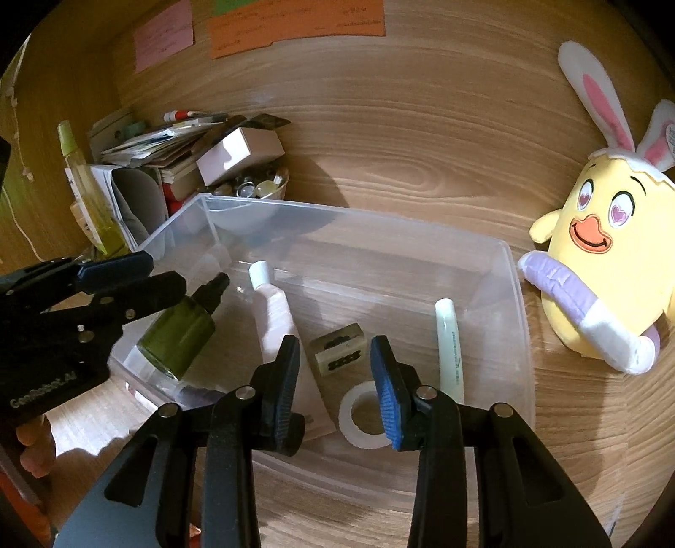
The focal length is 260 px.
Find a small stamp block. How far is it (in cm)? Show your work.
Pixel: (339, 354)
Endpoints: (330, 332), (345, 366)
Apparent size = √((345 − 330)² + (366 − 332)²) = 37 px
Physical size ≈ 2.4 cm
Depth = focal length × physical size / apparent size = 260 × 2.4 / 37 = 16.9 cm
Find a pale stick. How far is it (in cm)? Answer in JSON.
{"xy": [449, 350], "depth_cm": 16.3}
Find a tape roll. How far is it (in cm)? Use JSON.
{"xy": [362, 415], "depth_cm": 14.5}
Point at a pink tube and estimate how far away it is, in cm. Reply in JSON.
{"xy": [280, 320], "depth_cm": 18.3}
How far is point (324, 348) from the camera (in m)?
0.156
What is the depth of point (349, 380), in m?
0.167
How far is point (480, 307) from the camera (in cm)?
17.7
